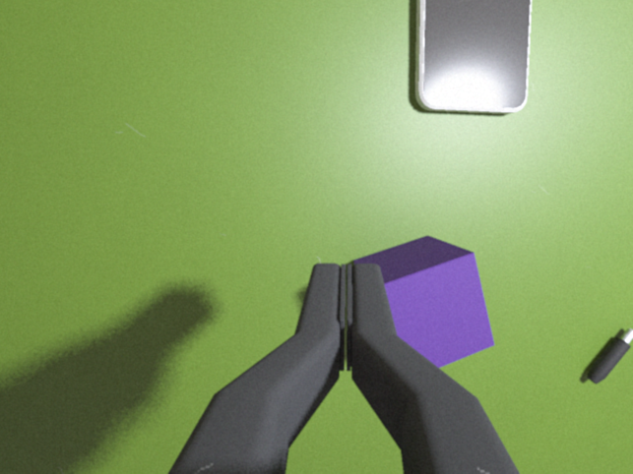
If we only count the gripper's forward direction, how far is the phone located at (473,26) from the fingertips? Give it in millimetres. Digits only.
135

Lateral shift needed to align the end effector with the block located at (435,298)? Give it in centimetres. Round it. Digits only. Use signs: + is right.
4

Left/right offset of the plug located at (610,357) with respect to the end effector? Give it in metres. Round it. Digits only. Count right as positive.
0.19

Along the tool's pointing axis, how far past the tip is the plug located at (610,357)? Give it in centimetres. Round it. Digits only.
8

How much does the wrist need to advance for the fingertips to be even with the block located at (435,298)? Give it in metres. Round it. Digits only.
0.04

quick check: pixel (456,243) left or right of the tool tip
right

